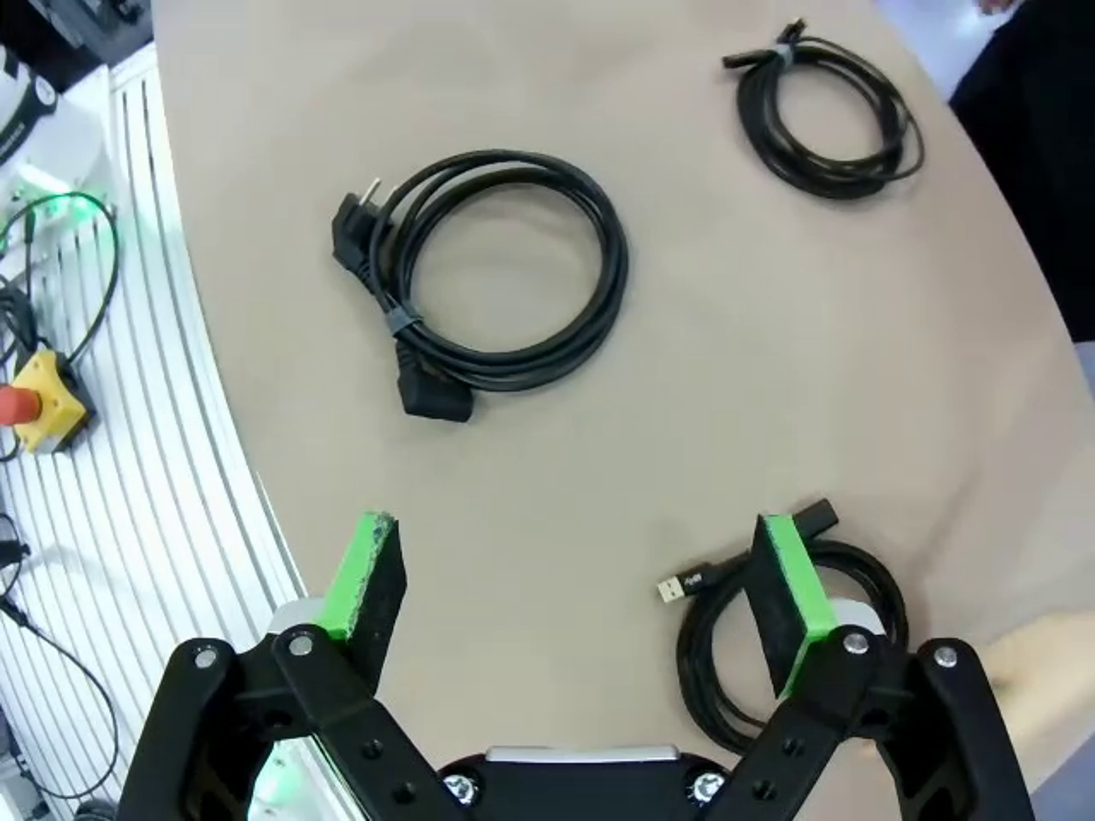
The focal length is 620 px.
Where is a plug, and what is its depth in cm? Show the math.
Pixel: (432, 397)
Endpoints: (398, 373), (466, 420)
Size in pixels = √((466 − 398)² + (420 − 373)²) = 83 px
Actual size ≈ 4.7 cm
Depth = focal length × actual size ÷ size in pixels = 620 × 4.7 ÷ 83 = 35.1 cm
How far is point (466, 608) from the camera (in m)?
0.35
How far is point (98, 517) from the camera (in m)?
0.50
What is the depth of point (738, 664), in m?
0.35
